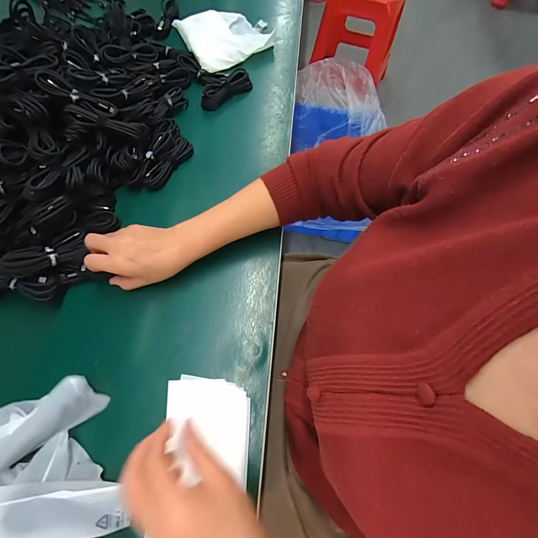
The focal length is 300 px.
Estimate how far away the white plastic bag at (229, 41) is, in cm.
62.9
